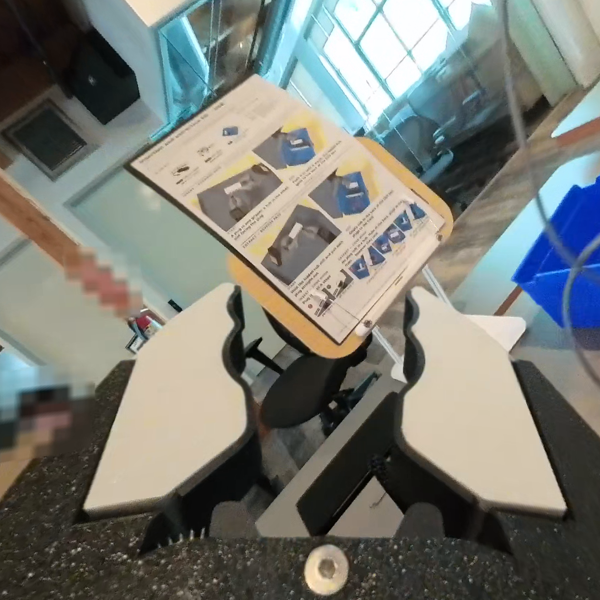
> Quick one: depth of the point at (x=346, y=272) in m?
0.55
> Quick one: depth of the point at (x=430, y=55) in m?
4.75
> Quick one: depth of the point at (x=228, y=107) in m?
0.65
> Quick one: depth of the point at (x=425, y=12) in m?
4.41
